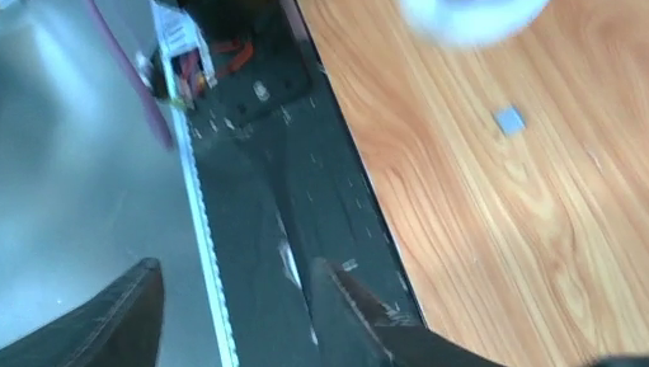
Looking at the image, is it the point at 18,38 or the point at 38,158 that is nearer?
the point at 38,158

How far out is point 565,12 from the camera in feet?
1.211

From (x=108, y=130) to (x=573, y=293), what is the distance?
0.387m

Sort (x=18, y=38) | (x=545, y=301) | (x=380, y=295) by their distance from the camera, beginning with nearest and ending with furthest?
(x=545, y=301) < (x=380, y=295) < (x=18, y=38)

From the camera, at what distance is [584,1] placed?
1.204 ft

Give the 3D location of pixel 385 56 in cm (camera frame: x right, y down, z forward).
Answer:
(4.1, -9.0, 40.4)

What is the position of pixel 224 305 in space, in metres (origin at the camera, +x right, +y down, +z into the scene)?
(-0.070, 0.084, 0.366)

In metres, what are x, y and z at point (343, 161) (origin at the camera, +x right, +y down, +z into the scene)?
(0.011, -0.014, 0.379)

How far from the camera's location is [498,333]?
30.6cm

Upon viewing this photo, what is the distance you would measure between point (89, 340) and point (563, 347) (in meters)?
0.270

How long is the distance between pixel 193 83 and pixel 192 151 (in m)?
0.067

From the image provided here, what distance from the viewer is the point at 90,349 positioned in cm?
7.8

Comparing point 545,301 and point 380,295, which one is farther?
point 380,295

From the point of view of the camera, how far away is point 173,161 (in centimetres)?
43.4

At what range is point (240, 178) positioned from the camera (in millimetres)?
402

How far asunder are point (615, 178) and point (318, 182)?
0.171 meters

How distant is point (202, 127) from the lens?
43.5 cm

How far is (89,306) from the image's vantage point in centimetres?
9.9

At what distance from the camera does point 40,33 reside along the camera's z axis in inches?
22.97

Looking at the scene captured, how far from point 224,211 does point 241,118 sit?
0.076 meters

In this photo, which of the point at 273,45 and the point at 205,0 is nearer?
the point at 205,0

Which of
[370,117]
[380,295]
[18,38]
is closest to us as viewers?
[380,295]

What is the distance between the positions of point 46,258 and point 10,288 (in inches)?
1.78
